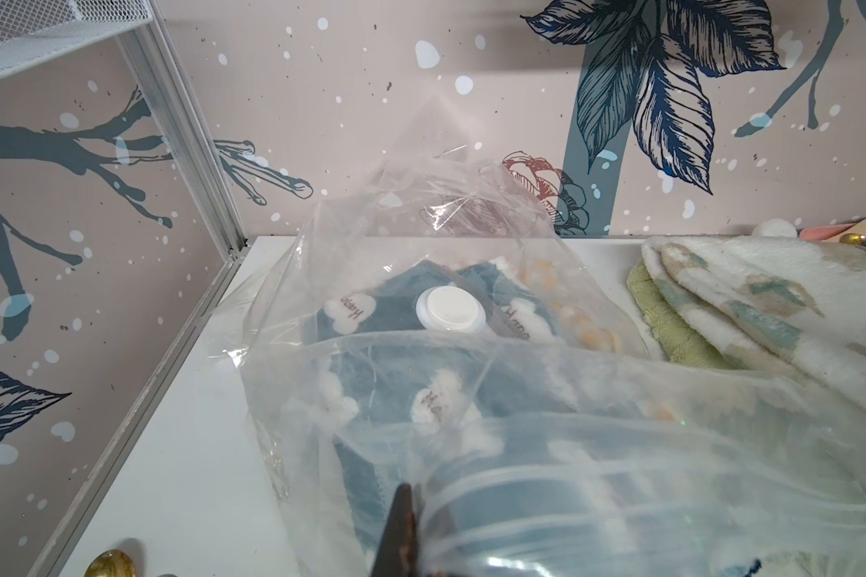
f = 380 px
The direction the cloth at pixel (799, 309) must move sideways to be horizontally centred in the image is left.
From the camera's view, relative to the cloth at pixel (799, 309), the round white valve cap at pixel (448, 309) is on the left.
